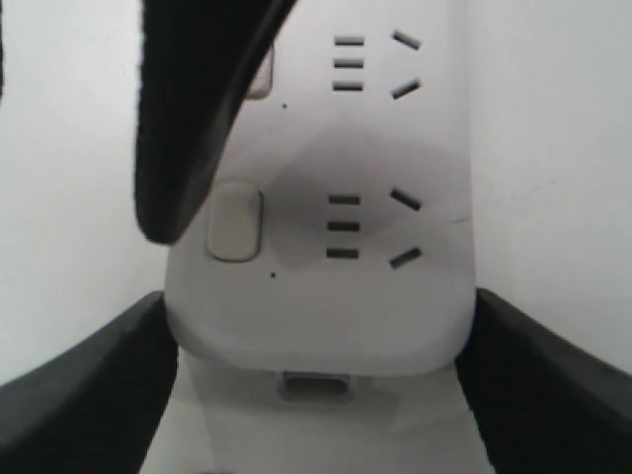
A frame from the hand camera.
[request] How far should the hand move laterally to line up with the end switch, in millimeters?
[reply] Left by 19 millimeters.
